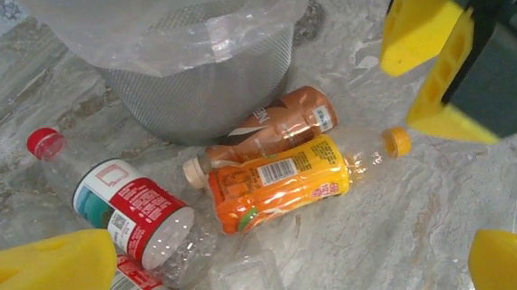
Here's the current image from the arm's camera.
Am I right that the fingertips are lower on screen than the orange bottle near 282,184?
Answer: yes
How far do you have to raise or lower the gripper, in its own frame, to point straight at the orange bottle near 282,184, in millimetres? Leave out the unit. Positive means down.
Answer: 120
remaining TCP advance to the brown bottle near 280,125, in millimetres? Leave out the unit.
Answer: 247
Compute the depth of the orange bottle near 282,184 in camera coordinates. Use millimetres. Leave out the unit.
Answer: 318
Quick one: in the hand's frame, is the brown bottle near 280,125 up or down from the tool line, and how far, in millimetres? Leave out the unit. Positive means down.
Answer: 89
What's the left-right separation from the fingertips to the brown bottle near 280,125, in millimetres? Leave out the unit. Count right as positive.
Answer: -10
